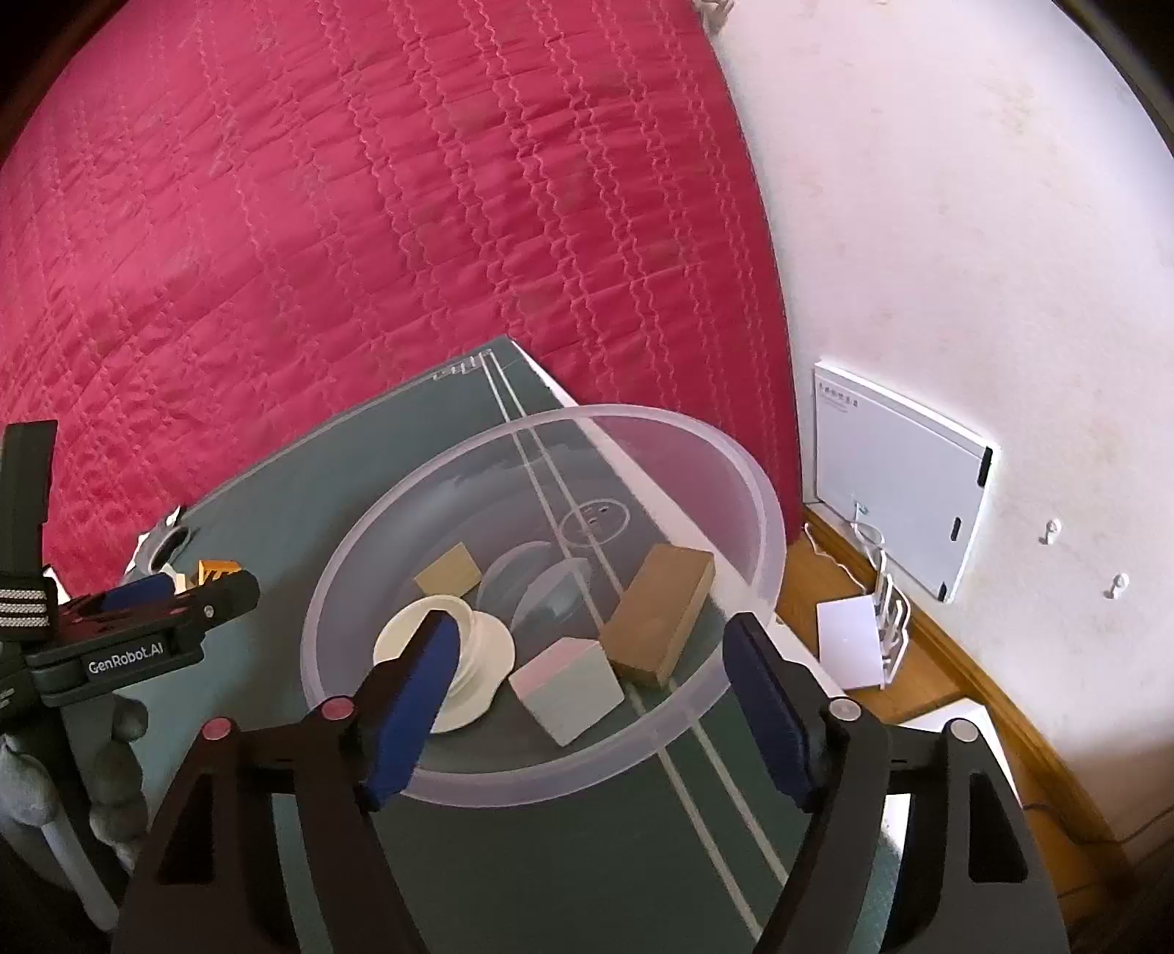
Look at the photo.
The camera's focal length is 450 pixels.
**Question:** How far should the jaws open to grab the brown block at (646, 634)?
A) 0.8 in B) 1.2 in
**Answer:** B

